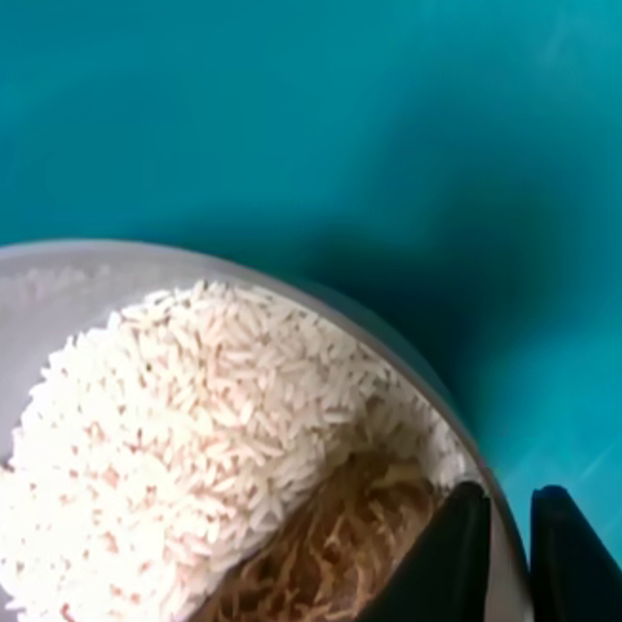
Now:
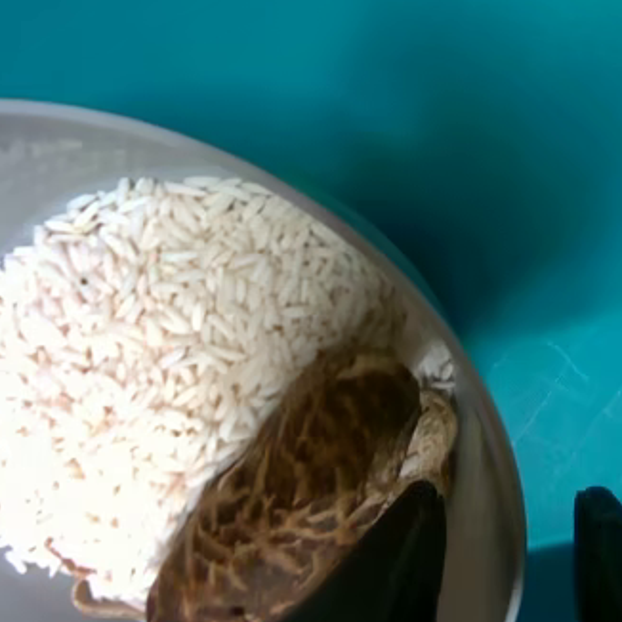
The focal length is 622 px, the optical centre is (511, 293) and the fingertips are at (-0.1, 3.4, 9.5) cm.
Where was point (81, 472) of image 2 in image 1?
[114, 545]
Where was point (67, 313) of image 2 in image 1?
[127, 394]
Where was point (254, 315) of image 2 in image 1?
[297, 416]
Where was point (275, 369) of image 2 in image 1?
[310, 467]
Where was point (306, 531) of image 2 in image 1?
out of view
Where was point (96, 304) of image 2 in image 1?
[155, 389]
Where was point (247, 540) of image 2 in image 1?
out of view
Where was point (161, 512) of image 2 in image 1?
[181, 593]
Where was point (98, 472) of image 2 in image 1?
[130, 547]
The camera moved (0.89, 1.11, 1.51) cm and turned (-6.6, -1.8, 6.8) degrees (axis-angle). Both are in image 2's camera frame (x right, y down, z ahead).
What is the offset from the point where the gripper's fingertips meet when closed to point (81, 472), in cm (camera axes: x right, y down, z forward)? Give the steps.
Same point in image 1: (114, 545)
Lens distortion: small
Corrected for the turn = (114, 545) rotated by (6.6, 1.8, -6.8) degrees = (183, 502)
Disparity in x = 183 − 81 = 102 px
Pixels from centre = 183 − 511 = -328 px
Depth = (focal length × move right − pixels from centre × move ahead) ÷ disparity = (622 × 0.89 − (-328) × 1.51) ÷ 102 = (553.58 − (-495.28)) ÷ 102 = 1048.86 ÷ 102 = 10.3 cm
Right of the camera = (x − centre x) × depth ÷ focal length = (81 − 511) × 10.3 ÷ 622 = -7.1 cm
Down from the camera = (y − centre y) × depth ÷ focal length = (472 − 293) × 10.3 ÷ 622 = 3.0 cm
From the fingertips = (right, down, depth) − fingertips = (-7.1, 3.0, 10.3) − (-0.1, 3.4, 9.5) = (-7.0, -0.4, 0.8) cm
Between the fingers? no
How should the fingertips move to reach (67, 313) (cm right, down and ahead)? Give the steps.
Same point in image 1: (127, 394)
Lens distortion: small
Corrected for the turn = (127, 394) rotated by (6.6, 1.8, -6.8) degrees = (169, 362)
Disparity in x = 169 − 67 = 102 px
Pixels from centre = 169 − 511 = -342 px
Depth = (focal length × move right − pixels from centre × move ahead) ÷ disparity = (622 × 0.89 − (-342) × 1.51) ÷ 102 = (553.58 − (-516.42)) ÷ 102 = 1070 ÷ 102 = 10.5 cm
Right of the camera = (x − centre x) × depth ÷ focal length = (67 − 511) × 10.5 ÷ 622 = -7.5 cm
Down from the camera = (y − centre y) × depth ÷ focal length = (313 − 293) × 10.5 ÷ 622 = 0.3 cm
From the fingertips = (right, down, depth) − fingertips = (-7.5, 0.3, 10.5) − (-0.1, 3.4, 9.5) = (-7.4, -3.1, 1.0) cm
Between the fingers? no
